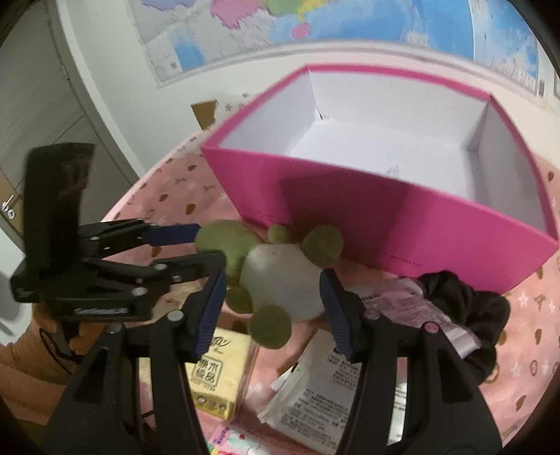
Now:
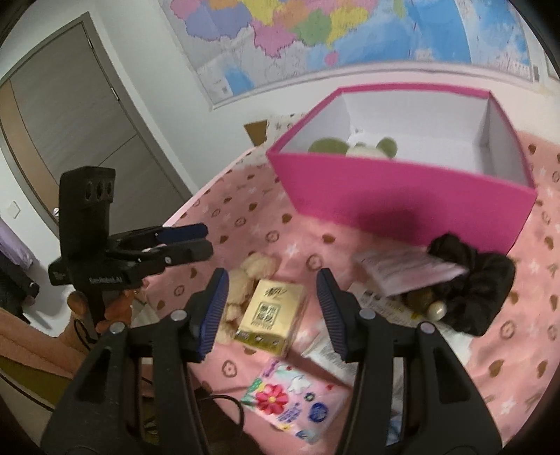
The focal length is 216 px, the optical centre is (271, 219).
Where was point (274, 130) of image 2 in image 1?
[223, 111]
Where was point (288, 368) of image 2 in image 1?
[241, 436]
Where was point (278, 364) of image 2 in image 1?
[229, 431]
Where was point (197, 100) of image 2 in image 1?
[145, 77]
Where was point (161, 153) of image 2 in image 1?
[108, 135]
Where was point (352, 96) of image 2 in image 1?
[321, 76]
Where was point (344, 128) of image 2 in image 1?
[307, 113]
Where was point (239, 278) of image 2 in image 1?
hidden
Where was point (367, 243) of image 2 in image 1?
hidden
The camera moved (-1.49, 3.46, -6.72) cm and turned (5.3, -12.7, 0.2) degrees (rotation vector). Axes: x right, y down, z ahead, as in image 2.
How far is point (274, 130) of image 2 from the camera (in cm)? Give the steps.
Same point in image 1: (223, 111)
Lens distortion: too large to triangulate
Depth by eye ≈ 53.7 cm
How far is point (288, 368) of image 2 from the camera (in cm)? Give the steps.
Same point in image 1: (241, 436)
Lens distortion: too large to triangulate
Depth by eye ≈ 14.2 cm
